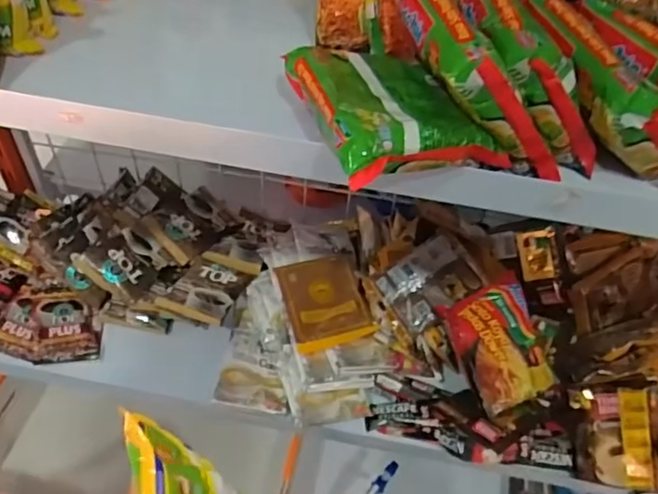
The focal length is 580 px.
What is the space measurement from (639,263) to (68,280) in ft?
2.313

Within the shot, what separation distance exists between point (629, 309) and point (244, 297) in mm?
476

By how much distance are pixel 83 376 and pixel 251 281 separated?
0.233 meters

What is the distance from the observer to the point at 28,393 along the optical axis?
1.001 metres

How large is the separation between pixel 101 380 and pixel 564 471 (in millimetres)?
550

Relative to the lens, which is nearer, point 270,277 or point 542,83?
point 542,83

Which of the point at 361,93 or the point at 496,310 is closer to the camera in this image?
the point at 361,93

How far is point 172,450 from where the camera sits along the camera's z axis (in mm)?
347

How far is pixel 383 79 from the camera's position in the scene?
1.245 feet

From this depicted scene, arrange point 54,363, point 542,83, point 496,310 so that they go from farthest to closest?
1. point 54,363
2. point 496,310
3. point 542,83

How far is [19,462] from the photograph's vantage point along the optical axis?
97.6cm

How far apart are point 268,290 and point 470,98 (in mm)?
453

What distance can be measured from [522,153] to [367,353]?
0.368 m

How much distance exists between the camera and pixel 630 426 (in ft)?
2.002

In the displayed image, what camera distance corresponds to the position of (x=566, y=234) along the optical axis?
690mm

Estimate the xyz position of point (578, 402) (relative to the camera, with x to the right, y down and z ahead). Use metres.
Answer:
(0.268, 0.167, 0.625)

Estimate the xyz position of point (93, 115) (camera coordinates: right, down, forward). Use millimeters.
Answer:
(-157, -88, 389)

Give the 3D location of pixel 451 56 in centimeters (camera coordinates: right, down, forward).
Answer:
(7.0, -10.9, 33.3)

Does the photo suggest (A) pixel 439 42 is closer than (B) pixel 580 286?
Yes

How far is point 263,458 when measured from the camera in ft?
3.311

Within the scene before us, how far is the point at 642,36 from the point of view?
370 millimetres

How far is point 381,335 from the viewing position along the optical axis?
27.55 inches

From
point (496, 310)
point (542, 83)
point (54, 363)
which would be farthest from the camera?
point (54, 363)
